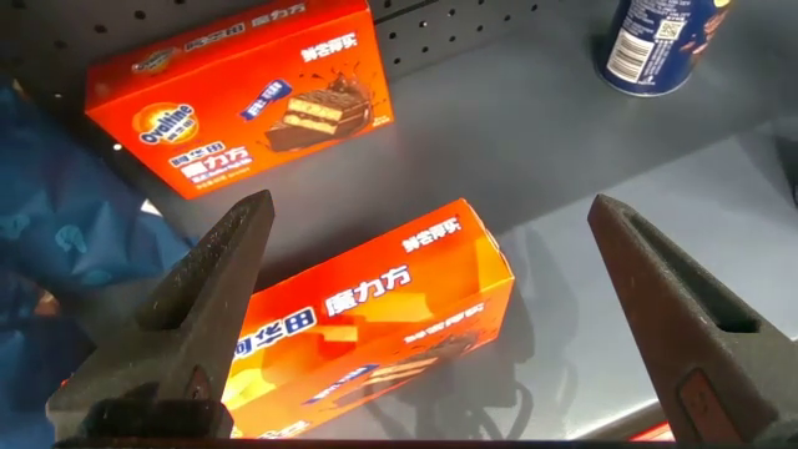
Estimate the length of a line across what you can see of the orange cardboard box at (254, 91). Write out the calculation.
Real size ≈ 16.9 cm
Endpoints: (117, 140), (377, 48)
Size in the image = √((377 - 117)² + (140 - 48)²) = 276 px
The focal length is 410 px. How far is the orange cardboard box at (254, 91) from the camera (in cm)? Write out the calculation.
Depth = focal length · real size / size in the image = 410 · 16.9 / 276 = 25.1 cm
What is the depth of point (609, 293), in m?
0.241
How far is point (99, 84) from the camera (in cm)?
23.7
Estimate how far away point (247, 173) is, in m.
0.309
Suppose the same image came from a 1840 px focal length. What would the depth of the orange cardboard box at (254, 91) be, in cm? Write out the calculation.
Depth = focal length · real size / size in the image = 1840 · 16.9 / 276 = 112.7 cm
